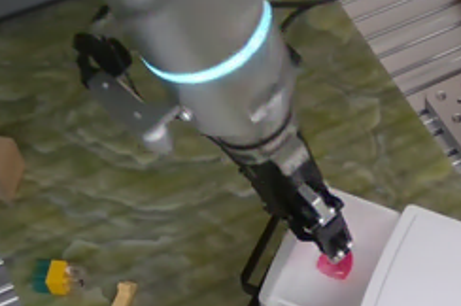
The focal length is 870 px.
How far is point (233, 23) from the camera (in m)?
0.587
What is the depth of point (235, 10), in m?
0.582
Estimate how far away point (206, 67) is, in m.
0.605
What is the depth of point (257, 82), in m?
0.638
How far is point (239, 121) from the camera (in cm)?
66.2
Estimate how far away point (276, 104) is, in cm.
66.8
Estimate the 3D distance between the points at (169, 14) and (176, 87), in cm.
8.3
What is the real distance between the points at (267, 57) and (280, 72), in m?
0.025
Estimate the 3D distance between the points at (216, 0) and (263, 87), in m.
0.093
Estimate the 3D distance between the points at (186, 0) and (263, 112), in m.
0.127
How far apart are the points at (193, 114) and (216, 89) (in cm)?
3.9
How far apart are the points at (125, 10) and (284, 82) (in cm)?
14.2
